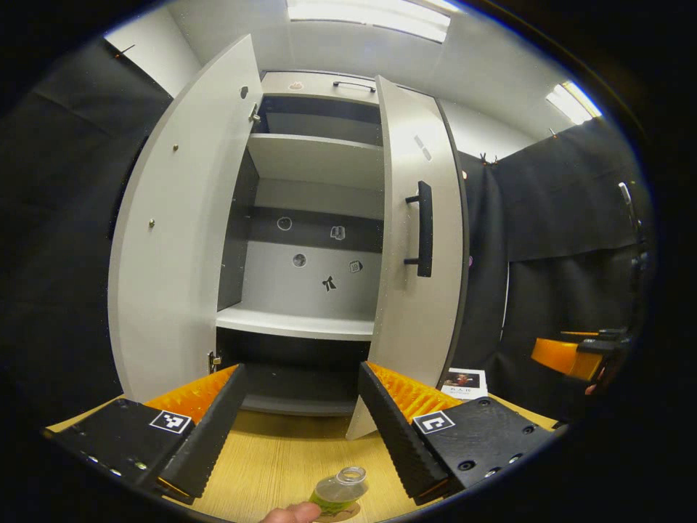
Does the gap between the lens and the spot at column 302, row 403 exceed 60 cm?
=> no
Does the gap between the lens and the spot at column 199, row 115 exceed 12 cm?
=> yes
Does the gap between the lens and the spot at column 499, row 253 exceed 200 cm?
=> no
